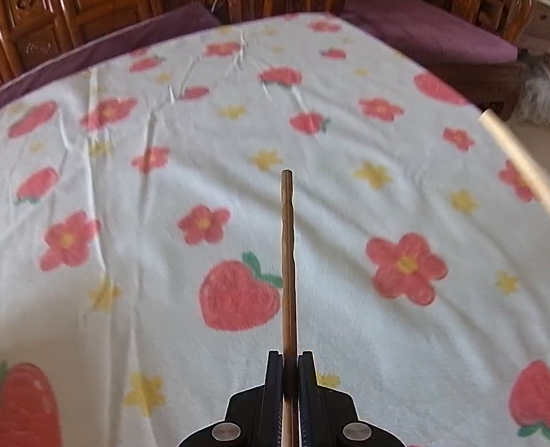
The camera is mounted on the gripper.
**Question:** Depth reading at the surface at column 15, row 162, in meters? Leave out the unit.
**Answer:** 0.316

**Question:** Depth reading at the slender dark-brown wooden chopstick near column 289, row 263, in meters? Leave out the unit.
**Answer:** 0.148

**Question:** Depth reading at the surface at column 403, row 331, in meters? Leave out the unit.
**Answer:** 0.186

**Question:** Depth reading at the surface at column 211, row 201, in meters? Leave out the unit.
**Answer:** 0.254

**Question:** Depth reading at the surface at column 426, row 130, in meters? Leave out the unit.
**Answer:** 0.310

**Question:** Depth reading at the surface at column 160, row 251, in meters? Leave out the unit.
**Answer:** 0.228

**Question:** Please tell me the depth of the surface at column 230, row 104 as seen from the camera. In meters, please. Leave out the unit.
**Answer:** 0.339

